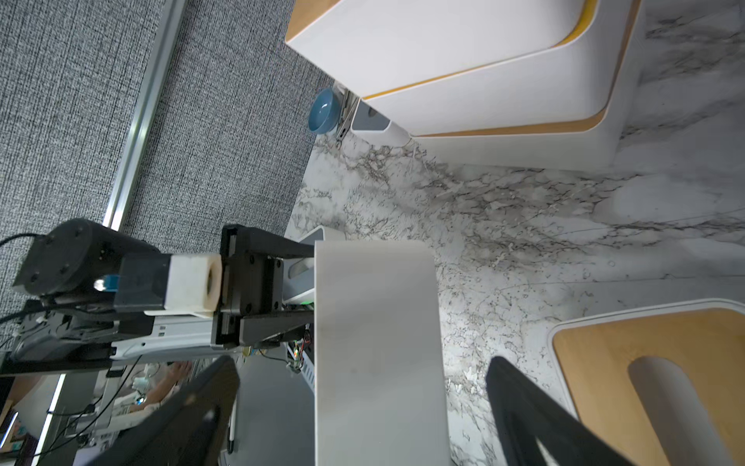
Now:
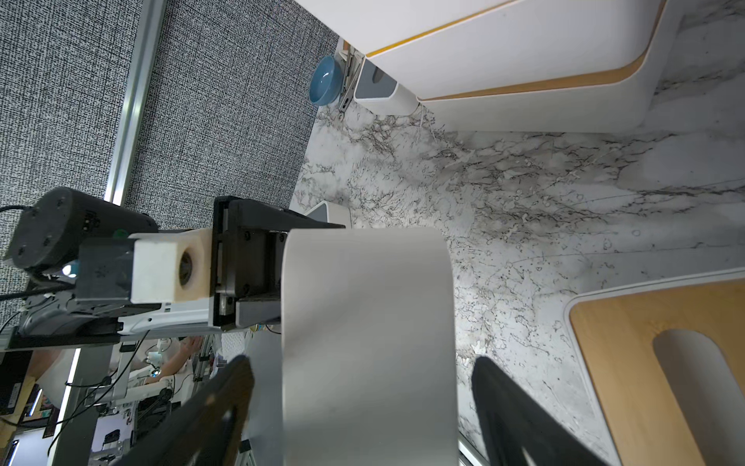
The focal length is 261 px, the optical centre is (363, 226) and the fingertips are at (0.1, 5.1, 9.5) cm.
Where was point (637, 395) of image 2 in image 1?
[616, 420]
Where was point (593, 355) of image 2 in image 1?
[575, 381]
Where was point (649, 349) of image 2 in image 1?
[625, 375]
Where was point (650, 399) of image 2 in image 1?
[628, 424]
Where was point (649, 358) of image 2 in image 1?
[625, 384]
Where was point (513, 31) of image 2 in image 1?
[488, 88]
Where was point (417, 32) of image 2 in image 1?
[405, 84]
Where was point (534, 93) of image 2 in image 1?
[512, 136]
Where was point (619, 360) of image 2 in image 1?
[599, 386]
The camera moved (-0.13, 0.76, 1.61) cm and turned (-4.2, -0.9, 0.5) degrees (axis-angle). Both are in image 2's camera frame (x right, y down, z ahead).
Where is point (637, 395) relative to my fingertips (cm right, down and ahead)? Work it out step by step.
In image 1: (616, 420)
Lens distortion: small
With the camera's turn undone = (616, 420) rotated by (4.2, 0.9, -0.5) degrees = (613, 392)
Parallax in x = 613 - 637 = -24 px
Pixels from centre = 613 - 363 = 250 px
Depth = (focal length * move right - pixels from centre * move ahead) / parallax = (261 * (-0.13) - 250 * 1.61) / (-24) = (-33.93 - 402.5) / (-24) = -436.43 / (-24) = 18.2 cm
Right of the camera: about 19.2 cm
Down from the camera: about 11.0 cm
Offset = (right, down, depth) - fingertips = (19.2, 11.0, 18.2) - (0.1, 5.1, 9.5) = (19.1, 5.9, 8.7) cm
Would closing now pinch that exact spot? no
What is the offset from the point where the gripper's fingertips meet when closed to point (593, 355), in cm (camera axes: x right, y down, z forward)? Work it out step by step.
In image 1: (575, 381)
Lens distortion: small
With the camera's turn undone = (575, 381) rotated by (4.2, 0.9, -0.5) degrees = (575, 356)
Parallax in x = 575 - 593 = -18 px
Pixels from centre = 575 - 363 = 212 px
Depth = (focal length * move right - pixels from centre * move ahead) / parallax = (261 * (-0.13) - 212 * 1.61) / (-18) = (-33.93 - 341.32) / (-18) = -375.25 / (-18) = 20.8 cm
Right of the camera: about 18.4 cm
Down from the camera: about 9.7 cm
Offset = (right, down, depth) - fingertips = (18.4, 9.7, 20.8) - (0.1, 5.1, 9.5) = (18.3, 4.6, 11.3) cm
Would closing now pinch that exact spot? no
